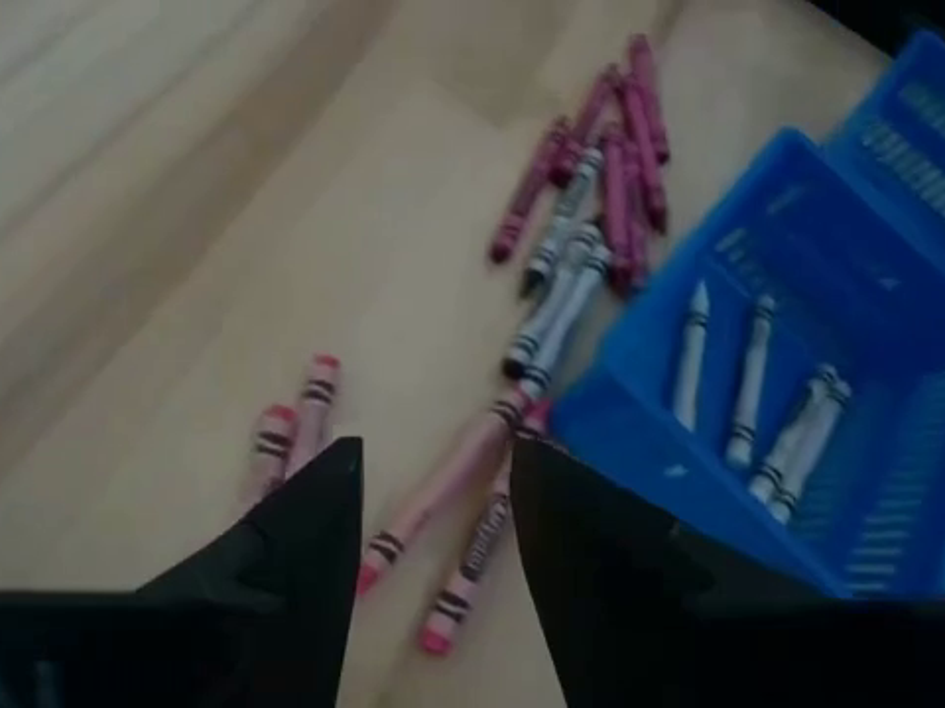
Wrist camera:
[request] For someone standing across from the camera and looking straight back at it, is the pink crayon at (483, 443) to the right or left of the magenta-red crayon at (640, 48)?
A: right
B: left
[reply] A
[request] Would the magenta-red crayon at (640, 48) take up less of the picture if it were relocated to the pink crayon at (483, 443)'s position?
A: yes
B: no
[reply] B
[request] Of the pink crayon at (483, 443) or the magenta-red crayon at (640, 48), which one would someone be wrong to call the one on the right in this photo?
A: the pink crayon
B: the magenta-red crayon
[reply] A
